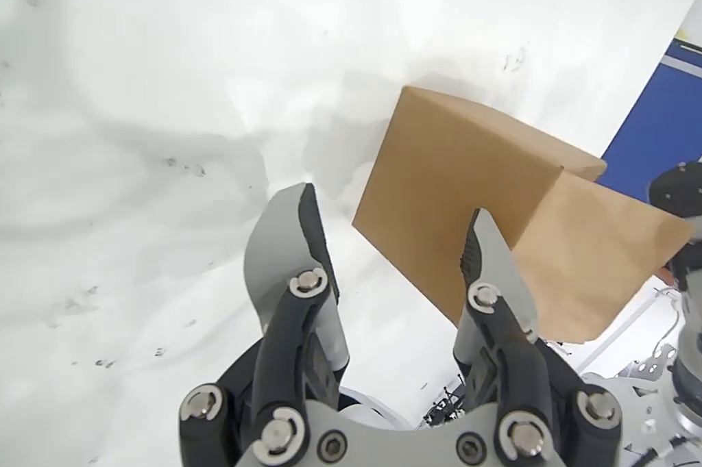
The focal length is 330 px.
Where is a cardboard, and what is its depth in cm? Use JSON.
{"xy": [585, 244], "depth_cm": 13.2}
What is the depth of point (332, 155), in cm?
14.7
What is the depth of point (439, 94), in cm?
16.5
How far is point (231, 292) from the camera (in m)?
0.151
